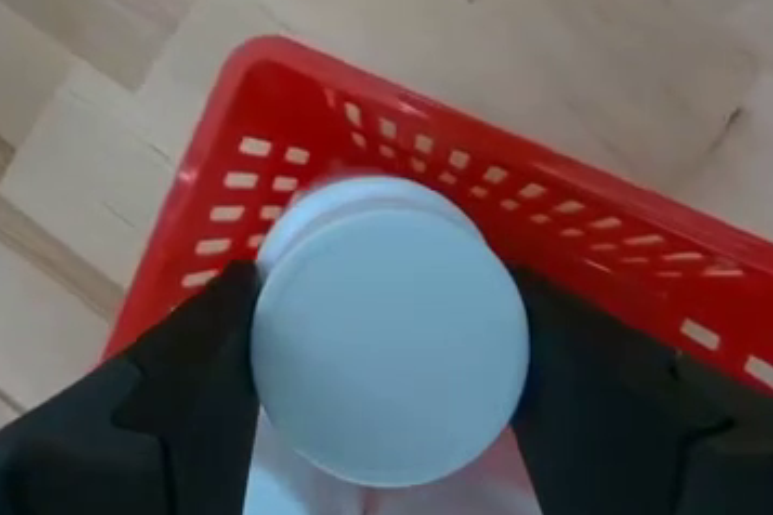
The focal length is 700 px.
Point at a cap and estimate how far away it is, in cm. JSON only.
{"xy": [276, 314], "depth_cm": 8.7}
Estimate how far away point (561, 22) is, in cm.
16.4
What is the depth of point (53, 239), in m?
0.188
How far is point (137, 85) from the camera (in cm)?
18.4
